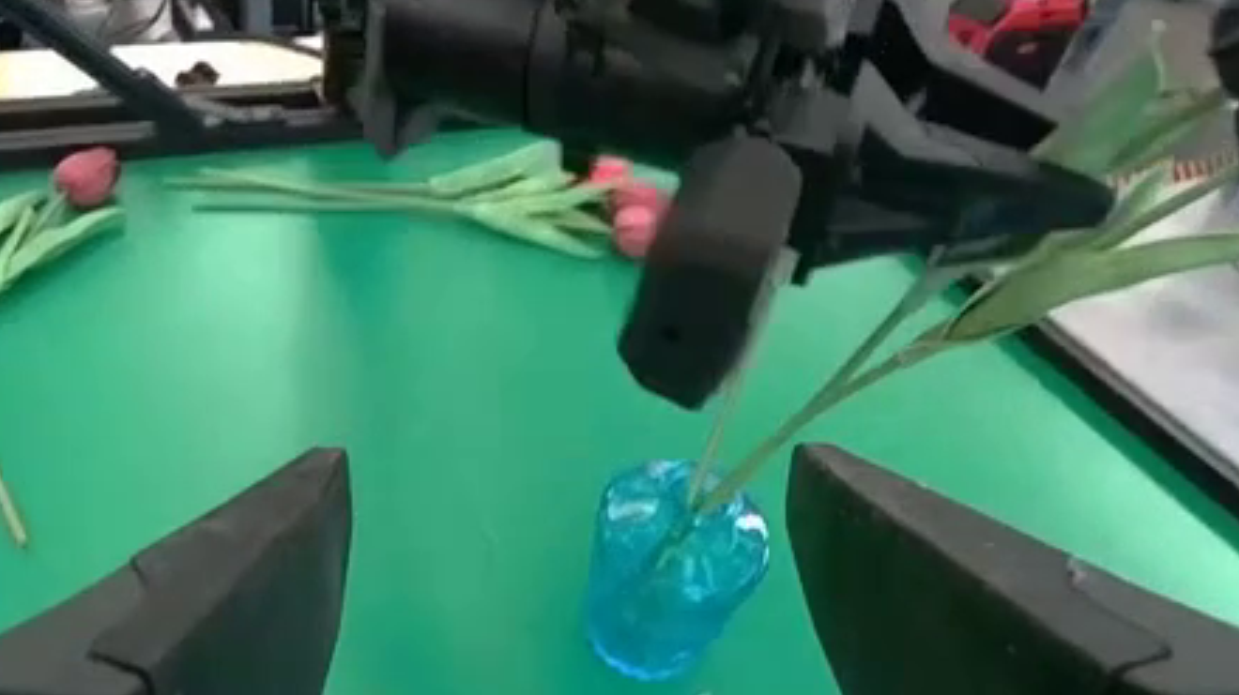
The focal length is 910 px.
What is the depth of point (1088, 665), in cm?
6.3
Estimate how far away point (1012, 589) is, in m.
0.07
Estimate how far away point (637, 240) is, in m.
0.64
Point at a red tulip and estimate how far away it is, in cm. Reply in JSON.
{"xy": [88, 170], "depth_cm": 59.3}
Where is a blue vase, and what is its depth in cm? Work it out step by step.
Location: (677, 572)
Endpoints: (593, 562), (755, 582)
Apparent span = sqrt((755 - 593)**2 + (582 - 562)**2) = 163 px
Physical span ~ 6.4 cm
Distance from the camera = focal length * physical span / apparent span = 910 * 6.4 / 163 = 35.7 cm
